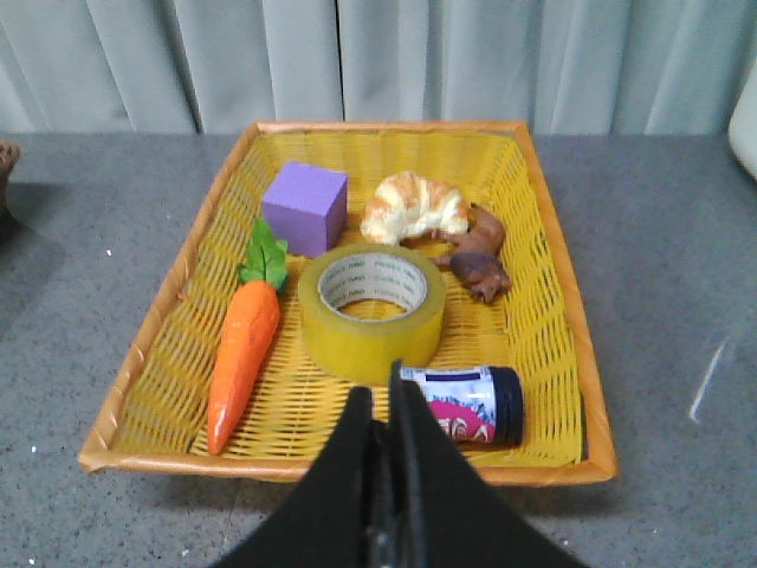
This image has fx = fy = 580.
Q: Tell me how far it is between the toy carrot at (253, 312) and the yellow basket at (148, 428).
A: Approx. 11.2 centimeters
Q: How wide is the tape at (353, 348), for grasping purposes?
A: Approx. 10.0 centimeters
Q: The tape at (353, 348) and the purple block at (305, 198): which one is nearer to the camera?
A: The tape
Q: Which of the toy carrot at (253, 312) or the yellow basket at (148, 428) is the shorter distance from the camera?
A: The yellow basket
